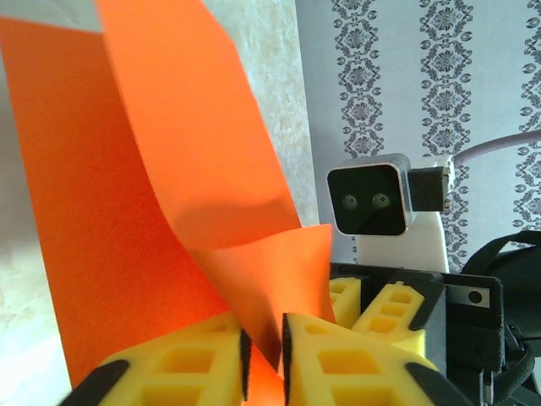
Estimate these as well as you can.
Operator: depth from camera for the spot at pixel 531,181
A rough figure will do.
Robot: The depth is 51 cm.
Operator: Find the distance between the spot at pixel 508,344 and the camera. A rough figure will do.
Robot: Roughly 22 cm.
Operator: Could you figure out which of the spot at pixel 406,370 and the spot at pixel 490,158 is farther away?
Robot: The spot at pixel 490,158, it's more distant.
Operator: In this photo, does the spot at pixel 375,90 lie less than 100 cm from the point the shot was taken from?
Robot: Yes.
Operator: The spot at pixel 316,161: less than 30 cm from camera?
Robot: No.
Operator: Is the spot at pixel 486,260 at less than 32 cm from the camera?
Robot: Yes.
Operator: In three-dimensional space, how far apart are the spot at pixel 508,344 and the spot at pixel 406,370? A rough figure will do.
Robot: approx 22 cm
